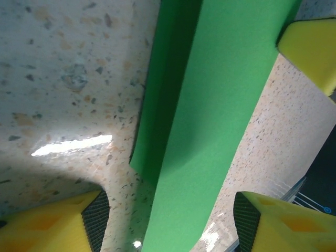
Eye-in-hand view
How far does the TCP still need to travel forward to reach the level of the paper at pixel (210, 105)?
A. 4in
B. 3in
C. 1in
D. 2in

C

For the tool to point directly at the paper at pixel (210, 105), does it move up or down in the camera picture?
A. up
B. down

A

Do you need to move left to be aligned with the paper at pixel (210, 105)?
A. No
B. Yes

A

